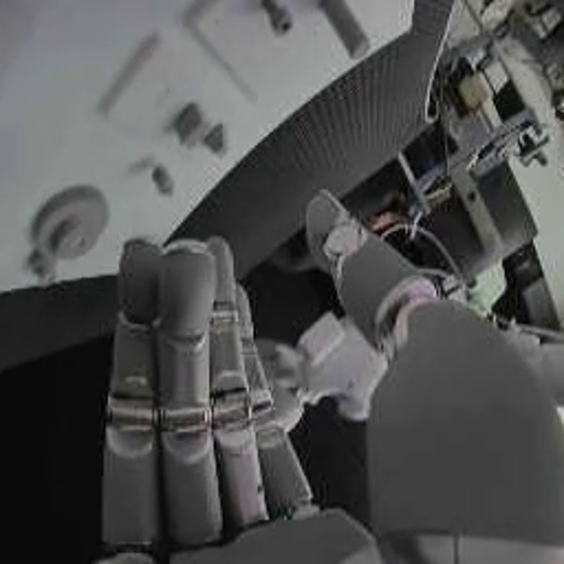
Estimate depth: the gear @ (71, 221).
The depth is 20.0 cm.
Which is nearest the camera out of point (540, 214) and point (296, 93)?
It's point (296, 93).
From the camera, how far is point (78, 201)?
Maybe 19.3 cm.
